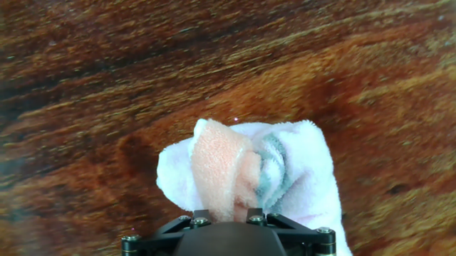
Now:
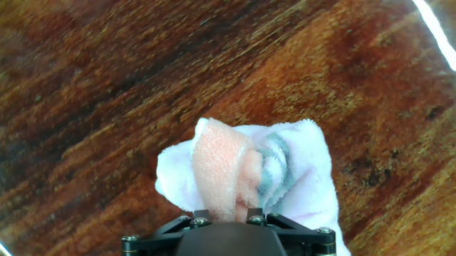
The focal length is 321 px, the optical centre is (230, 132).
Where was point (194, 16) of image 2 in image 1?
[178, 20]
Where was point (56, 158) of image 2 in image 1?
[13, 118]
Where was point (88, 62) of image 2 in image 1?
[64, 38]
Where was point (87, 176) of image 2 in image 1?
[35, 142]
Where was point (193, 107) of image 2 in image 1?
[151, 109]
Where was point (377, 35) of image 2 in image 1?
[358, 93]
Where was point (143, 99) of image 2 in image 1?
[105, 87]
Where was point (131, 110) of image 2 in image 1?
[91, 94]
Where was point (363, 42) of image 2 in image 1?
[341, 96]
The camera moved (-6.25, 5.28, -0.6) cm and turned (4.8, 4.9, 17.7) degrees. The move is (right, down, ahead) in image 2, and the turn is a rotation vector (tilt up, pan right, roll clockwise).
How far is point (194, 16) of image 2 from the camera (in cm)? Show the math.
Same point in image 1: (178, 20)
Lens distortion: small
With the camera's turn undone = (178, 20) rotated by (-4.8, -4.9, -17.7) degrees = (124, 72)
Shift in x = 124 - 194 = -70 px
Pixels from centre = 124 - 230 = -106 px
Depth = (focal length × move right - pixels from centre × move ahead) / shift = (321 × (-6.25) - (-106) × (-0.6)) / (-70) = (-2006.25 - 63.6) / (-70) = -2069.85 / (-70) = 29.6 cm
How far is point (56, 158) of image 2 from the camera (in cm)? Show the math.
Same point in image 1: (13, 118)
Lens distortion: small
With the camera's turn undone = (13, 118) rotated by (-4.8, -4.9, -17.7) degrees = (-20, 221)
Shift in x = -20 - 56 = -76 px
Pixels from centre = -20 - 230 = -250 px
Depth = (focal length × move right - pixels from centre × move ahead) / shift = (321 × (-6.25) - (-250) × (-0.6)) / (-76) = (-2006.25 - 150) / (-76) = -2156.25 / (-76) = 28.4 cm
